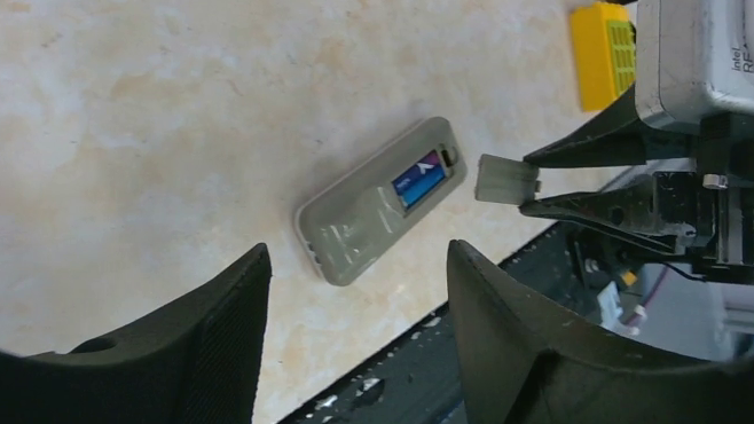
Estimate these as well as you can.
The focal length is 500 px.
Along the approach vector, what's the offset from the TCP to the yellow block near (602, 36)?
The yellow block near (602, 36) is 32.7 centimeters ahead.
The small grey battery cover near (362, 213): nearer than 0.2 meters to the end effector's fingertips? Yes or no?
yes
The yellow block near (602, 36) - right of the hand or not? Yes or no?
yes
